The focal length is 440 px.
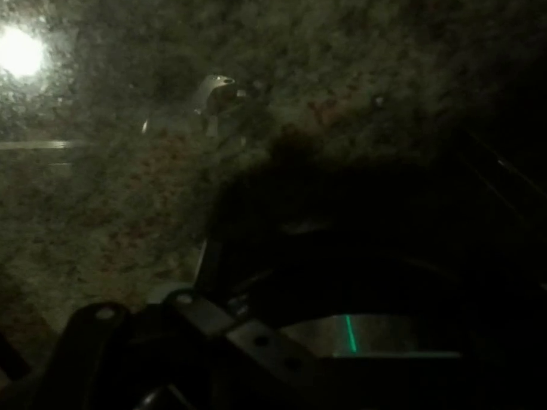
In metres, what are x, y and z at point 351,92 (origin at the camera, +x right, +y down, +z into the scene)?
(0.029, -0.042, 0.165)

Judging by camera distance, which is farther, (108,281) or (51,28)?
(108,281)

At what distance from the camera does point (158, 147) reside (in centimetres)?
17.3

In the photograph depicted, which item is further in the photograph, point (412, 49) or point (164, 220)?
point (164, 220)

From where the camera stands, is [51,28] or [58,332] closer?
[51,28]

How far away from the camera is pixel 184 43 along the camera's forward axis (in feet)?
0.507

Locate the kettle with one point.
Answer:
(375,336)

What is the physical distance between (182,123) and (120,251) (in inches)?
2.71

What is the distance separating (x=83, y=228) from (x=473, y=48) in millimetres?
171

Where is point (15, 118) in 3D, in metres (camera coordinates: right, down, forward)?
(-0.099, -0.033, 0.166)

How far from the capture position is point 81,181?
18.0 cm

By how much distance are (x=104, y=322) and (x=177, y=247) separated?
0.095 metres

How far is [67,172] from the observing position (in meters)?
0.177

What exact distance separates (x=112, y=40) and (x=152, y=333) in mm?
105

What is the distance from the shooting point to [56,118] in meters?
0.166

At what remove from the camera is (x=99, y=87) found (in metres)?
0.161

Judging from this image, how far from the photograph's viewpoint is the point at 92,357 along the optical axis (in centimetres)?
8.9

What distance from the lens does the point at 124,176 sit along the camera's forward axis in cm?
17.9
